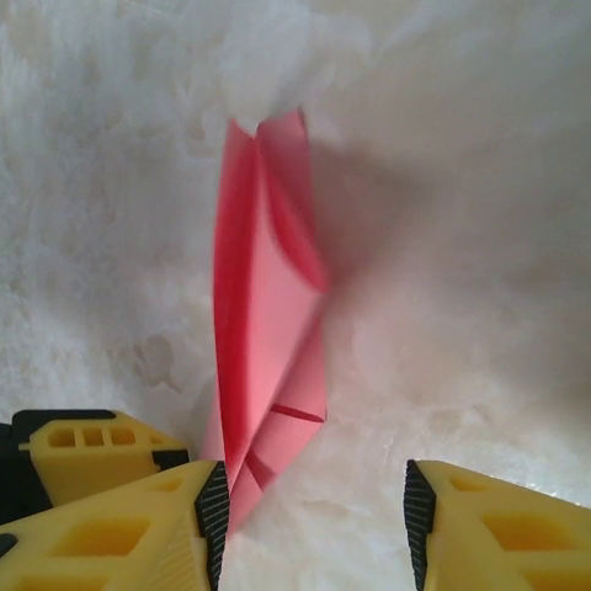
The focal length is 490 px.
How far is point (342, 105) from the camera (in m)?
0.135
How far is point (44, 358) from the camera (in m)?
0.354
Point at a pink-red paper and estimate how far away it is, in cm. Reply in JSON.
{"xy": [269, 271], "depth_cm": 16.0}
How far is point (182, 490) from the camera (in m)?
0.077
